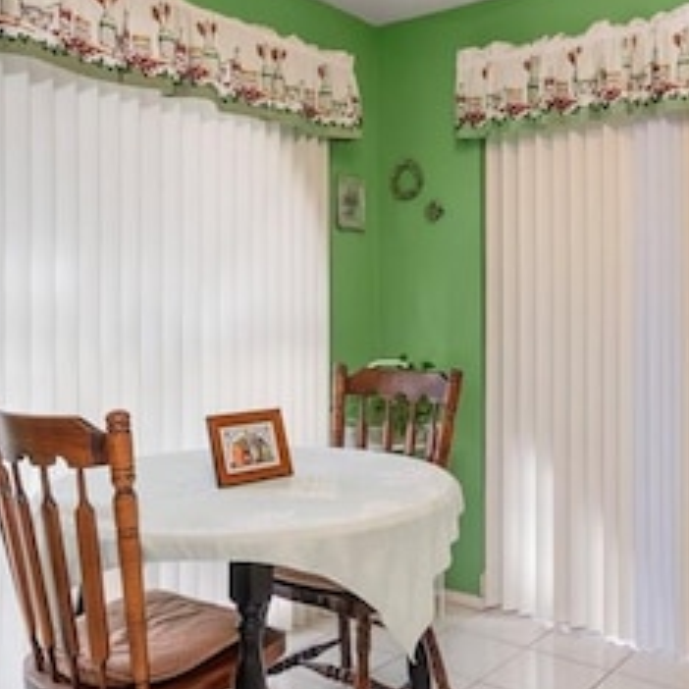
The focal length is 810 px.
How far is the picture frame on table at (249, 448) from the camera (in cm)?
203.5
